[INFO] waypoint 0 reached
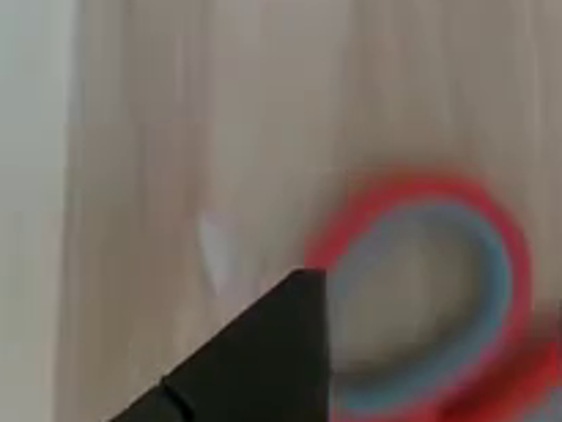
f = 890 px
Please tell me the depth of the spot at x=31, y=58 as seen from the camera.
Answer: 6.1 in
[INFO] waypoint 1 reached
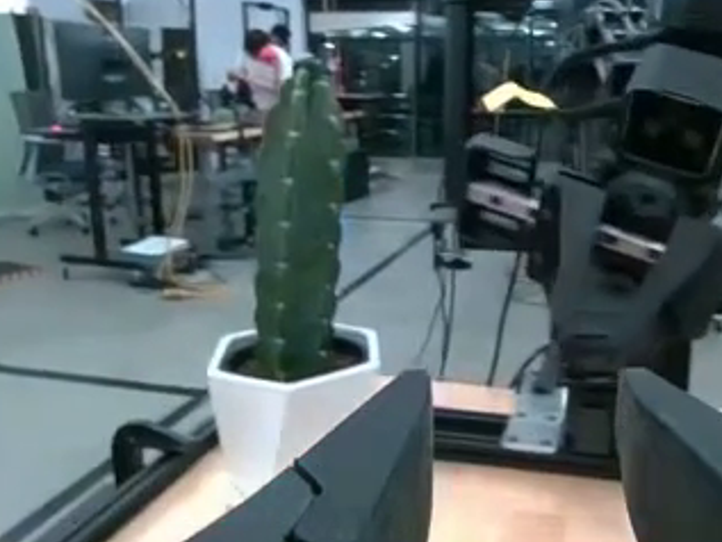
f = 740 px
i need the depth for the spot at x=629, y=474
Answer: 3.7 in
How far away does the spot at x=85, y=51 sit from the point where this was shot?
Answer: 188.5 in
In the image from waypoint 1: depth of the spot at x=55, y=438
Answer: 114.5 in
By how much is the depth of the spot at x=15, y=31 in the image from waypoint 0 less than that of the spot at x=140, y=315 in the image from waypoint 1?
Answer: 165.4 in
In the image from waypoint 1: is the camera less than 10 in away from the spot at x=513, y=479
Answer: no
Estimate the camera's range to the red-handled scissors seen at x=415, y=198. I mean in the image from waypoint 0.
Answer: 6.3 in
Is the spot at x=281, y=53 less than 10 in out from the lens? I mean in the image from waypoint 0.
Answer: yes
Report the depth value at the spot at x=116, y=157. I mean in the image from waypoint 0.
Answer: 6.1 in
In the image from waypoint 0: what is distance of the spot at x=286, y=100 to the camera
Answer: 6.2 in
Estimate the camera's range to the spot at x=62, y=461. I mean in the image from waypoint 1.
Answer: 107.3 in
